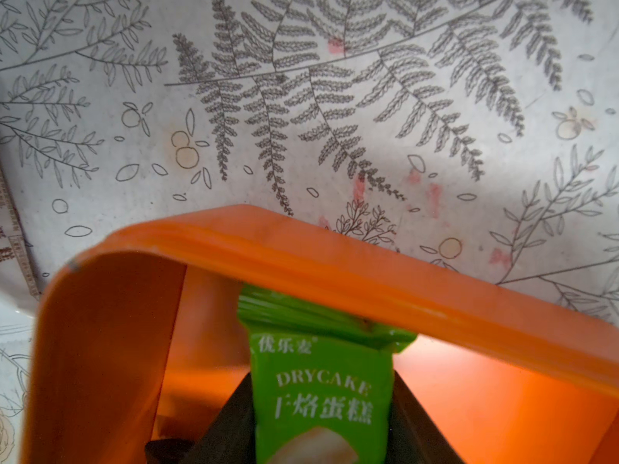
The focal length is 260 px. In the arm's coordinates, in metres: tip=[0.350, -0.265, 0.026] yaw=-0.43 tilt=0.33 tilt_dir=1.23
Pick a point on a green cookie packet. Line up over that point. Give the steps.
Green cookie packet: at (322, 401)
Where the gripper would land: (316, 381)
Error right in the picture ≈ 0.002 m
Error up in the picture ≈ 0.012 m, after correcting for the viewing angle (in raw pixels, the point is below the landing spot)
Picture right, in the arm's axes = (cos(yaw), sin(yaw)) = (cos(-0.43), sin(-0.43)) = (0.909, -0.417)
Picture up, in the arm's axes = (-sin(yaw), cos(yaw)) = (0.417, 0.909)
Move = error right × picture right + error up × picture up = 0.002 × (0.909, -0.417) + 0.012 × (0.417, 0.909) = (0.007, 0.010) m
New position = tip + move = (0.350, -0.265) + (0.007, 0.010) = (0.357, -0.255) m
Distance to move = √(0.007² + 0.010²) = 0.012 m
Lined up already (within 0.02 m)? 0.012 < 0.02, so yes
